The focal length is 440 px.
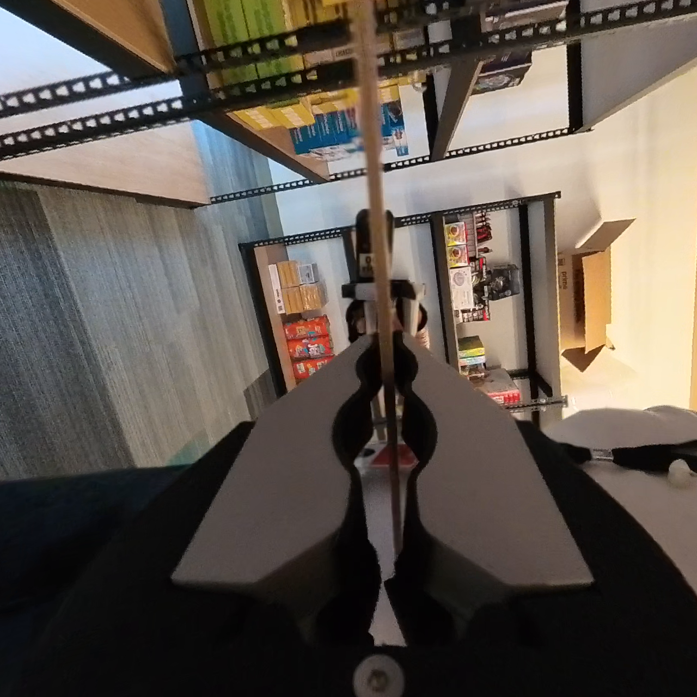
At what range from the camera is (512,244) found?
2967mm

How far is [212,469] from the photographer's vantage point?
86 millimetres

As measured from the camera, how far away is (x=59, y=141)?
3.222 feet

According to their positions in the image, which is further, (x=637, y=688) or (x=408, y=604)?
(x=408, y=604)

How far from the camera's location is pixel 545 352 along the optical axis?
9.173 feet

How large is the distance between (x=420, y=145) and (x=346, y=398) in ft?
10.23

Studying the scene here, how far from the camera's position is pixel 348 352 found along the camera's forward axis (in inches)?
4.78

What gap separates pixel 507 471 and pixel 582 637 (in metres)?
0.03

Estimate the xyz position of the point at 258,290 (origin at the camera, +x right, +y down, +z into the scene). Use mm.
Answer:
(-521, -345, 2790)

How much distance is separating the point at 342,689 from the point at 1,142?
4.097ft

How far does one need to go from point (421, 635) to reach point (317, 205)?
3.14 m

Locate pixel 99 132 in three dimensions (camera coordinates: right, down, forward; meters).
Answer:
(-0.484, -0.425, 0.964)

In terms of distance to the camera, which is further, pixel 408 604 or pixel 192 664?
pixel 408 604

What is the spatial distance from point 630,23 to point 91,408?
156.9cm

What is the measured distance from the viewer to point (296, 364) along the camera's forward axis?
2980mm

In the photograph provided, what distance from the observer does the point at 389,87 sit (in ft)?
4.16

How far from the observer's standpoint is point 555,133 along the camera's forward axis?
1.86 metres

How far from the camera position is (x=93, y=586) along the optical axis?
6.6 cm

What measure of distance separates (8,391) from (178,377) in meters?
0.71

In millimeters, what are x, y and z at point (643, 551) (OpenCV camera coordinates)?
(46, 32, 62)
